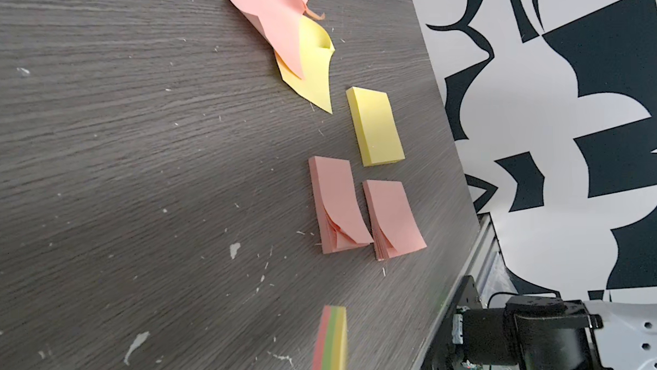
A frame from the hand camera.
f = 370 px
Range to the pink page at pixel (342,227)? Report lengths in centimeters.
about 30.3 cm
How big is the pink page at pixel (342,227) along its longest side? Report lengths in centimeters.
about 7.5 cm
